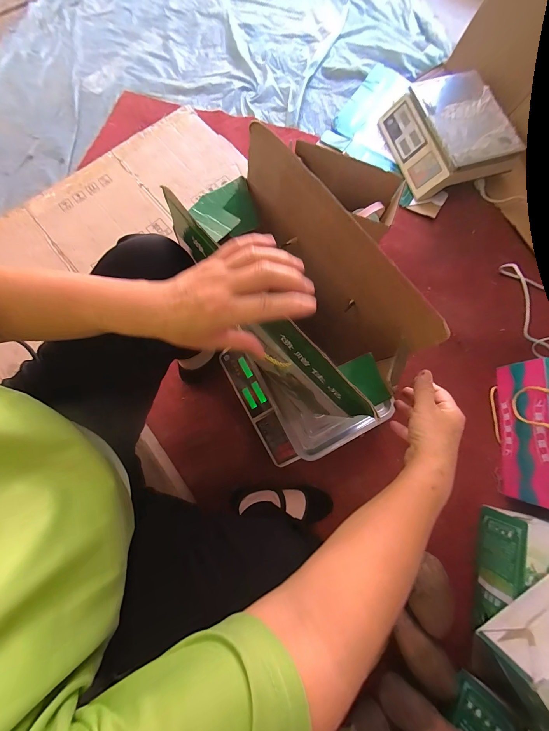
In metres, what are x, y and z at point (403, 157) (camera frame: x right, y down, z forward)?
(0.420, -0.680, 0.903)

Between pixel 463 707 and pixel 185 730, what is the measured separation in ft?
2.48

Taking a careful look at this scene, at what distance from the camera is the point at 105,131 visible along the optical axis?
915 mm

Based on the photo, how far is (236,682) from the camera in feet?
0.51

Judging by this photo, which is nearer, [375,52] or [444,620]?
[444,620]

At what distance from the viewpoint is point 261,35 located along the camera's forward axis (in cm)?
106.7

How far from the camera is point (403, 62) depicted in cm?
100.5

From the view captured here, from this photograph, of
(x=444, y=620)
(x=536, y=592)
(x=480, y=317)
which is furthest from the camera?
(x=480, y=317)

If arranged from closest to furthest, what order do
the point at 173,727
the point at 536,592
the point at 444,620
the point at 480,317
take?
the point at 173,727 < the point at 536,592 < the point at 444,620 < the point at 480,317

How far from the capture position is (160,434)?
715 millimetres

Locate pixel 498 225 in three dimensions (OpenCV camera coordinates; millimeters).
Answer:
(725, -453, 895)

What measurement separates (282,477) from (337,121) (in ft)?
3.82

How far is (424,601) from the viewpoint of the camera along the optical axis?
59.1 centimetres

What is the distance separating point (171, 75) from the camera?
1.01m

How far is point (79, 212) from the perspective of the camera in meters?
0.84

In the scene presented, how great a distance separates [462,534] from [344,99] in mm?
1435

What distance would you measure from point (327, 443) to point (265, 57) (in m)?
1.40

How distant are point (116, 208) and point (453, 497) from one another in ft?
4.19

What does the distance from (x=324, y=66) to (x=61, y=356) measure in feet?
4.39

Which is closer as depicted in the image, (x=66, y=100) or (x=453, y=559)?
(x=453, y=559)

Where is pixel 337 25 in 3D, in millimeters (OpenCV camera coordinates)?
(245, -1318, 1074)

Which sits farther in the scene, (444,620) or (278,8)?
(278,8)

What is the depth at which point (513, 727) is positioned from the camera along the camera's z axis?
485mm
